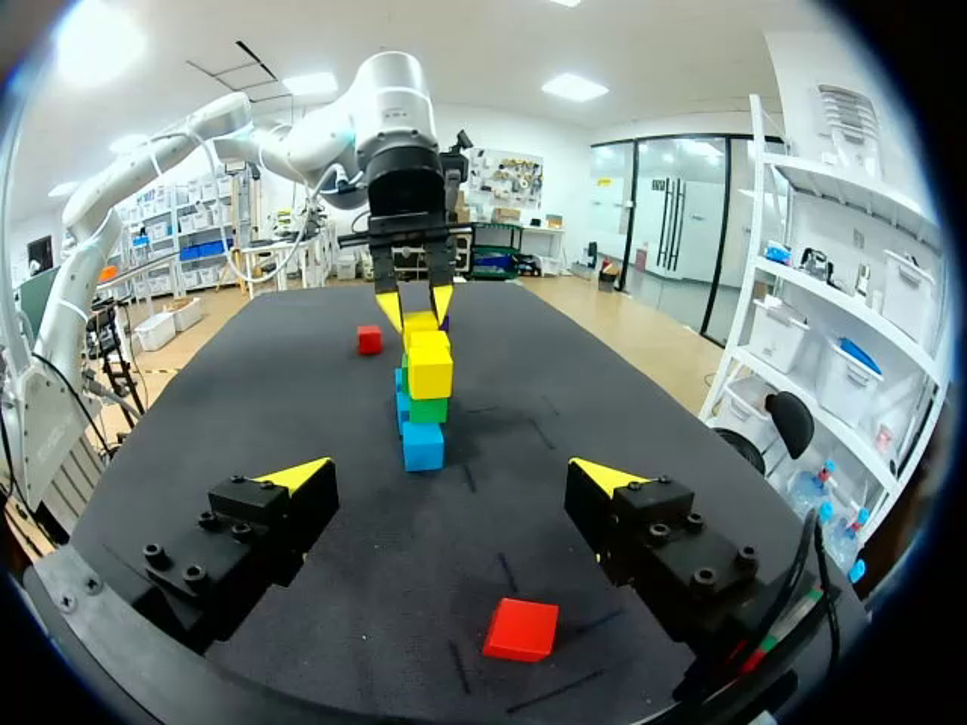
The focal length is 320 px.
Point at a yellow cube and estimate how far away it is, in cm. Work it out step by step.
Location: (431, 363)
Endpoints: (408, 373), (452, 373)
Apparent size = 452 - 408 = 44 px
Physical size ≈ 3.1 cm
Distance from the camera = focal length × physical size / apparent size = 320 × 3.1 / 44 = 22.5 cm
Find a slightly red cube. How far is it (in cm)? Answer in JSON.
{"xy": [535, 620], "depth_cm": 11.2}
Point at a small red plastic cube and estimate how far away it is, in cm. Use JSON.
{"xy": [370, 336], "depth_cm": 42.1}
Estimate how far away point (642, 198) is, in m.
3.459
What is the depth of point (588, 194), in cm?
442.5
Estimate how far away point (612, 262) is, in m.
4.323
